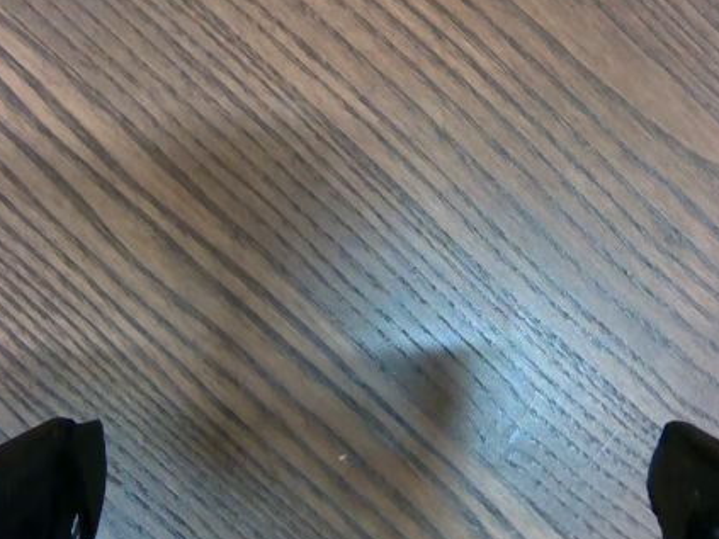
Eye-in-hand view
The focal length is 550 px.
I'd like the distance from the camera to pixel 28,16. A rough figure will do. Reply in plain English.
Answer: It's about 15 centimeters away.
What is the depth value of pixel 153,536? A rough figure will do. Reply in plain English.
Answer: Pixel 153,536 sits about 14 centimeters away.
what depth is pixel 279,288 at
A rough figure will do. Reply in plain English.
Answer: I'd estimate 15 centimeters.
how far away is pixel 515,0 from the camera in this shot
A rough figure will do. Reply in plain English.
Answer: The depth is 16 centimeters.
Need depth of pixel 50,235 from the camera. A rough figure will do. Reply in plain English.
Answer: Maybe 14 centimeters.
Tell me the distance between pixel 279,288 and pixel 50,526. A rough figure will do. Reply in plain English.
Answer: Around 8 centimeters.
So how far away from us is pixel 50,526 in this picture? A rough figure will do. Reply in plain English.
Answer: It's roughly 8 centimeters from the lens.
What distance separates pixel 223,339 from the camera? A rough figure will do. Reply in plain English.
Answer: I'd estimate 14 centimeters.
